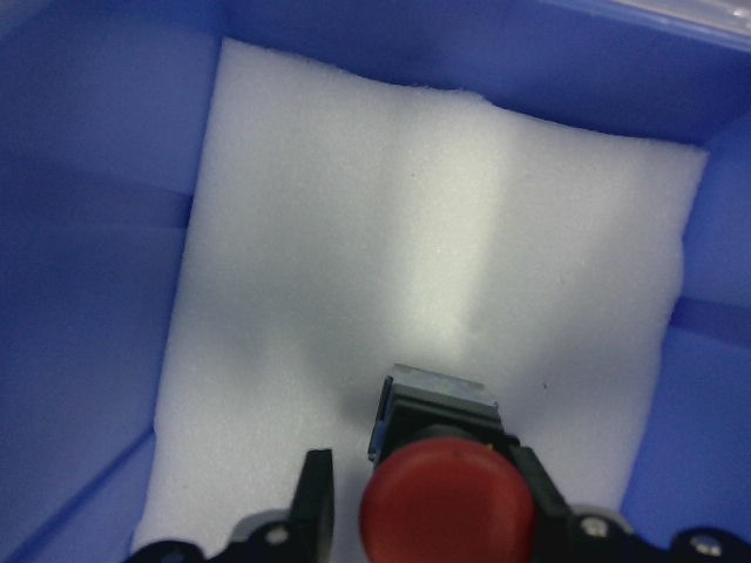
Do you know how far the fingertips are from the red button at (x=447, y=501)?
3.2 cm

